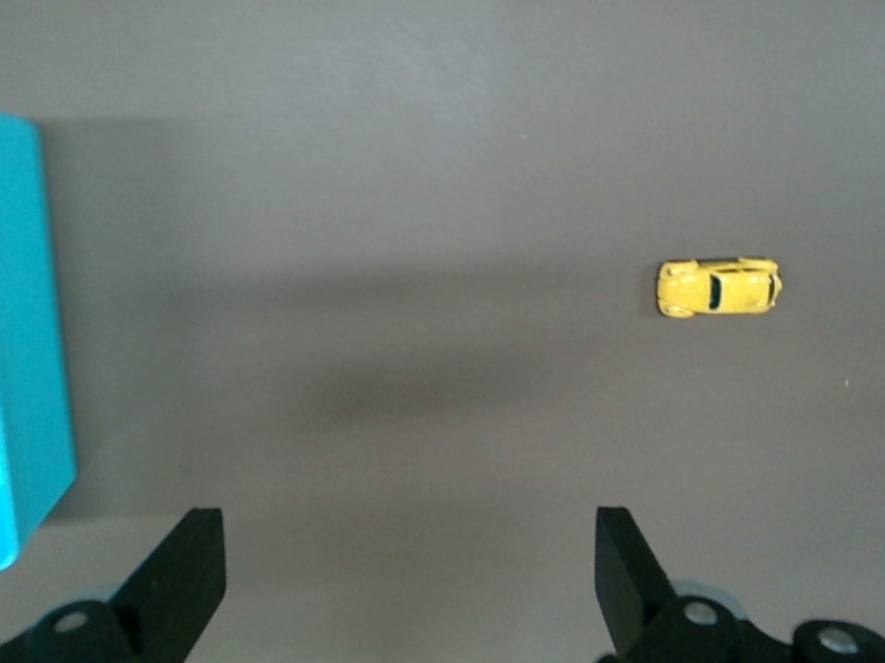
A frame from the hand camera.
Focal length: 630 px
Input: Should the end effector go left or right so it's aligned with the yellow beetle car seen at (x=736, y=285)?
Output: right
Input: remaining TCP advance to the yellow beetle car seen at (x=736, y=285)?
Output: 33.8 cm
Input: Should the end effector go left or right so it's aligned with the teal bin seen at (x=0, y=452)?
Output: left
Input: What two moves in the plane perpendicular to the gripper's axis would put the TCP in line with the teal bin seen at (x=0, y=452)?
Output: 29.0 cm to the left; 7.4 cm down
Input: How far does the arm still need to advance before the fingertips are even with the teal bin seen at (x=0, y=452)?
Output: 24.5 cm
